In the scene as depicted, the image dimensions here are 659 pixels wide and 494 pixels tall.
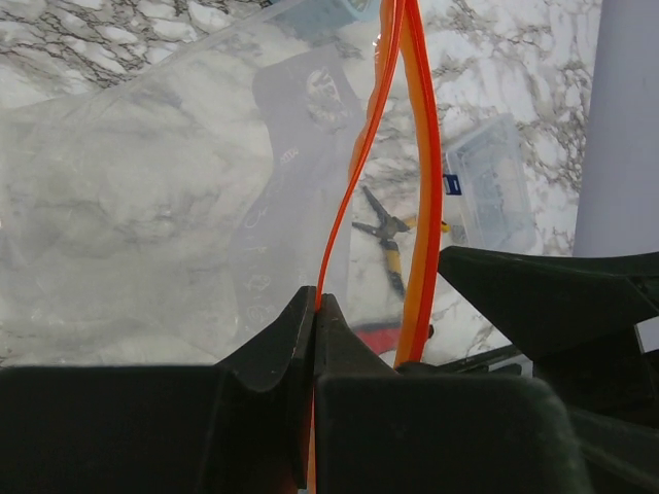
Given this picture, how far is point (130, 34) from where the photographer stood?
300 mm

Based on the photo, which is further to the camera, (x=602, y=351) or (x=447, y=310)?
(x=447, y=310)

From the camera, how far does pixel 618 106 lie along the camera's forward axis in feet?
2.408

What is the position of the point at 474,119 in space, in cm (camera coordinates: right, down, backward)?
(19.6, -18.2, -55.3)

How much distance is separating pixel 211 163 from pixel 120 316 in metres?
0.147

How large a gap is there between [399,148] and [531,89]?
311 millimetres

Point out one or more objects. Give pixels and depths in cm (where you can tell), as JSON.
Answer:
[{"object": "zip-top bag", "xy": [134, 206], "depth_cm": 31.6}, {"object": "soft clear plastic bag", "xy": [154, 206]}]

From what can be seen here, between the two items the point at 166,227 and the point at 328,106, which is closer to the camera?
the point at 166,227

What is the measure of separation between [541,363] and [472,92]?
17.52 inches

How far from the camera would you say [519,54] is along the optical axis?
1.956 ft

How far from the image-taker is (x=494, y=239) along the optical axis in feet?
1.814

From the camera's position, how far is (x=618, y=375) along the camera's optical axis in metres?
0.168

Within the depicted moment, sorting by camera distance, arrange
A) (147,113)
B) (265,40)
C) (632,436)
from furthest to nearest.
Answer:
(265,40)
(147,113)
(632,436)

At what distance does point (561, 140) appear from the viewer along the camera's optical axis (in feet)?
2.306

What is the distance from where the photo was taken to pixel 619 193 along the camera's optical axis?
0.739 metres

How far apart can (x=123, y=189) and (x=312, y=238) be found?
0.597ft

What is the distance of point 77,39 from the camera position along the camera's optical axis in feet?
0.924

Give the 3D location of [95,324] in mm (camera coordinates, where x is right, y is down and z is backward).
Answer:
(-184, 56, -310)
